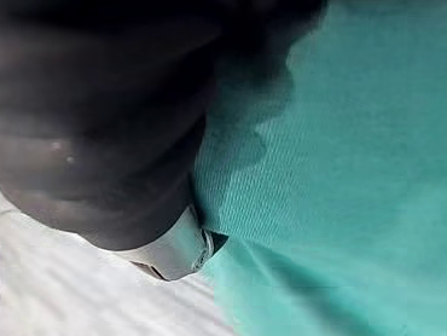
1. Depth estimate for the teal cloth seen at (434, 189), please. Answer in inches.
I'd say 3.0 in.
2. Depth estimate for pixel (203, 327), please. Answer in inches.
I'd say 33.6 in.
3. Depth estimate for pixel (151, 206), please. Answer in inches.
I'd say 2.5 in.
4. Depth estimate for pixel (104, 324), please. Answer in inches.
I'd say 45.4 in.
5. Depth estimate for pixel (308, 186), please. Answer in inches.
I'd say 2.9 in.
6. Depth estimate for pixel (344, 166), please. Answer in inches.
I'd say 2.9 in.
